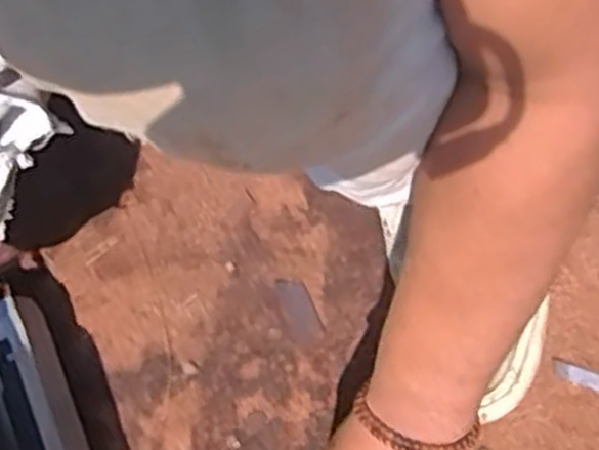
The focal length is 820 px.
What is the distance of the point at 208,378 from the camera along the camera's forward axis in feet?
2.079

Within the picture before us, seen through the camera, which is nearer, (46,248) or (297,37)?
(297,37)

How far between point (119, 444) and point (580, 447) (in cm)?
34.4

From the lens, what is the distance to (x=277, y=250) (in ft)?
2.131

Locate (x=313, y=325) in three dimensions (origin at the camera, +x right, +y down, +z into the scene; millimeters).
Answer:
(12, 77, 628)

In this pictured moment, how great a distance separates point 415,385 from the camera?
0.404 meters

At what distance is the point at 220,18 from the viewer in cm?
19.5

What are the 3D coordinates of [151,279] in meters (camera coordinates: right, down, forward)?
(-0.114, 0.043, 0.663)

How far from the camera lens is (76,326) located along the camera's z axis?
2.182ft

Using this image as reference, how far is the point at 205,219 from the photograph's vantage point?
66.5 centimetres

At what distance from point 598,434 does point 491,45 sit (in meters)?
0.412

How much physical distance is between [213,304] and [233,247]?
47 millimetres

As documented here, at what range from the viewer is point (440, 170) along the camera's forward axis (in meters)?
0.329

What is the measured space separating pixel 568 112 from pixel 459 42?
0.146ft

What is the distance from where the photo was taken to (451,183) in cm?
32.2

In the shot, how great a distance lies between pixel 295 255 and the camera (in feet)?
2.119

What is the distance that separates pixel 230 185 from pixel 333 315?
0.135m

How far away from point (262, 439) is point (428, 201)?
329 mm

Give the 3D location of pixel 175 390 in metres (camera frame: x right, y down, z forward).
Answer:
(-0.092, 0.125, 0.636)
